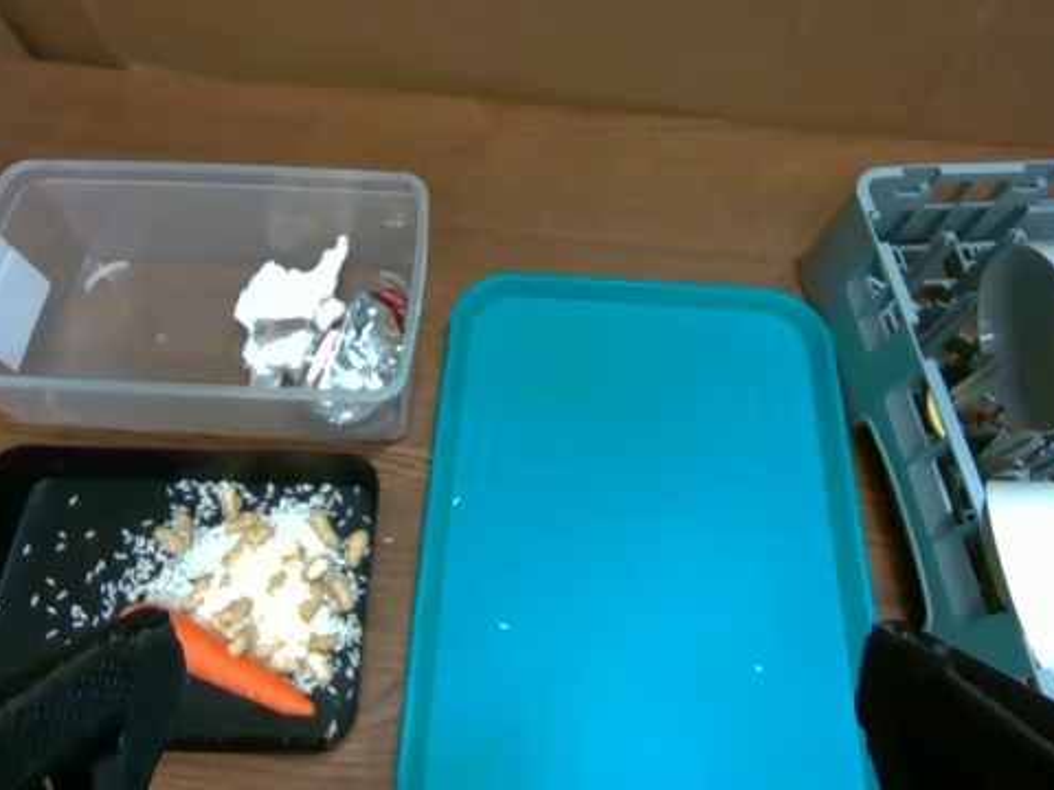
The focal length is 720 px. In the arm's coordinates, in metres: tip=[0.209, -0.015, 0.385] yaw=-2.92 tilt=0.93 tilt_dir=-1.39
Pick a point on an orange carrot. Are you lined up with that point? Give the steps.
Orange carrot: pixel (236, 672)
Spot straight below the gripper: (487, 734)
Error right in the picture ~ -0.157 m
Error up in the picture ~ 0.033 m
Picture right, in the arm's axes = (cos(yaw), sin(yaw)) = (cos(-2.92), sin(-2.92)) = (-0.976, -0.220)
Picture up, in the arm's axes = (-sin(yaw), cos(yaw)) = (0.220, -0.976)
Move = error right * picture right + error up * picture up = -0.157 * (-0.976, -0.220) + 0.033 * (0.220, -0.976) = (0.160, 0.002) m
Target = tip + move = (0.209, -0.015) + (0.160, 0.002) = (0.369, -0.013) m
Distance to move = sqrt(0.160**2 + 0.002**2) = 0.160 m
Lined up (within 0.02 m)? 0.160 >= 0.02, so no
